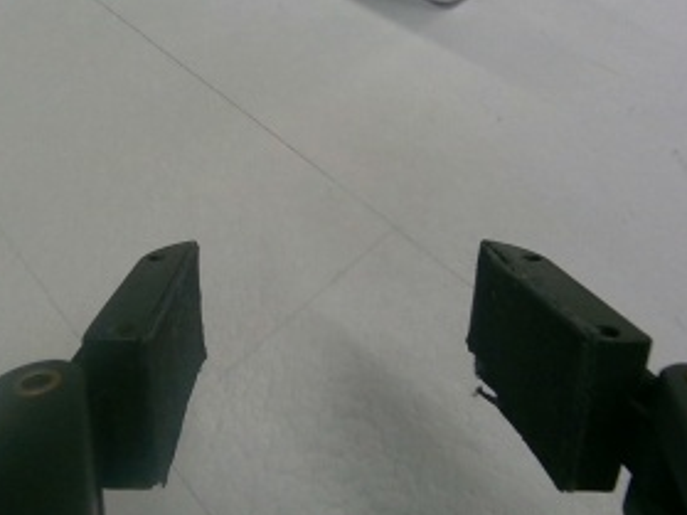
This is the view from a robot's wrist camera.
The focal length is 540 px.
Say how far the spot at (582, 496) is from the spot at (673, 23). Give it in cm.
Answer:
19.3 centimetres
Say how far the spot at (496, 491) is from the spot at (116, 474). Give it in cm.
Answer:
9.4 centimetres
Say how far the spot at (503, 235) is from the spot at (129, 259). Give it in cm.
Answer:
11.7 centimetres
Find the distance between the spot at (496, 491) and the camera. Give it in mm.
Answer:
132 millimetres
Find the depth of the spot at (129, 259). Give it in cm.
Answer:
16.4 centimetres
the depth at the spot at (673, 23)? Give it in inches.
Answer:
8.9 inches
